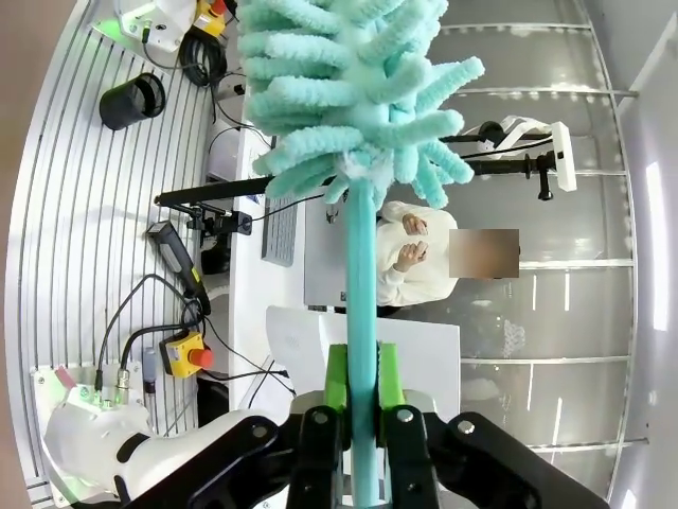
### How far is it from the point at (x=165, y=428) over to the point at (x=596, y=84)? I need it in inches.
119.5 inches

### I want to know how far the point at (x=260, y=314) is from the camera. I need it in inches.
34.9 inches

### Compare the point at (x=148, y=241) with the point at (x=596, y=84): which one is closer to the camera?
the point at (x=148, y=241)

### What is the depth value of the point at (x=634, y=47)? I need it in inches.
68.2 inches

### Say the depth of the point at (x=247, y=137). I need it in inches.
32.8 inches

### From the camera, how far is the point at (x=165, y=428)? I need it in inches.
27.6 inches

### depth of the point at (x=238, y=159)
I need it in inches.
32.3 inches

